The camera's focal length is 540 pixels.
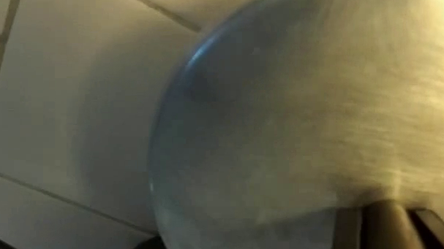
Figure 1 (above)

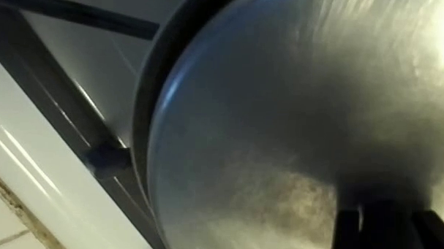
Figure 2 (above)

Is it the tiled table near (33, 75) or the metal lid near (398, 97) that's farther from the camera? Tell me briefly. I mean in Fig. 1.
The tiled table is more distant.
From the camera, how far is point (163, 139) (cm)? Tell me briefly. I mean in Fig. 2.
I'd say 16.6 centimetres.
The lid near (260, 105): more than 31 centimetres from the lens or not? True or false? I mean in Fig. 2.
False
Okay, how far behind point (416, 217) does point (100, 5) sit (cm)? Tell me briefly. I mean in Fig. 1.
Estimated 6.9 centimetres.
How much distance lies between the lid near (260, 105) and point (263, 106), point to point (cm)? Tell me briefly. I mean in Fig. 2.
About 0.1 centimetres.
